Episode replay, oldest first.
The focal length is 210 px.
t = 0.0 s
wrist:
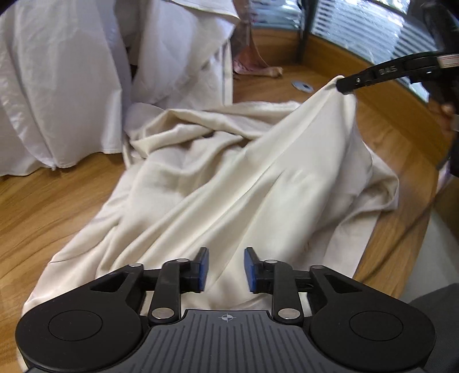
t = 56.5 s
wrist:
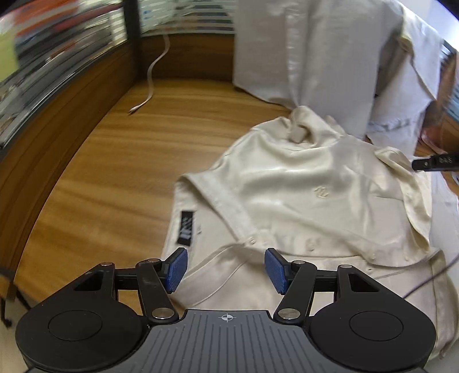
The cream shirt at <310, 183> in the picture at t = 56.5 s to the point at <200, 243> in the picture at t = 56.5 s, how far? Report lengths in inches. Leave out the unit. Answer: 8
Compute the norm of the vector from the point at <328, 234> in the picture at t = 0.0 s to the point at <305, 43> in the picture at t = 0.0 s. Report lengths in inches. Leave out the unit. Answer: 28
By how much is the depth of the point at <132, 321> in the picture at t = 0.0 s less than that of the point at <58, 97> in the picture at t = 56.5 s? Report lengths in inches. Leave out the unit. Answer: 8
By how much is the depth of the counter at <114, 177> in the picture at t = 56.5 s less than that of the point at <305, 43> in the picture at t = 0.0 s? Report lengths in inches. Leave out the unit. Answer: 10
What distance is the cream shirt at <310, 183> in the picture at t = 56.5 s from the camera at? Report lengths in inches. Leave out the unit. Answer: 13
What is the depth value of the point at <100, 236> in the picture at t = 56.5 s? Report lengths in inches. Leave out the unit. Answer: 10
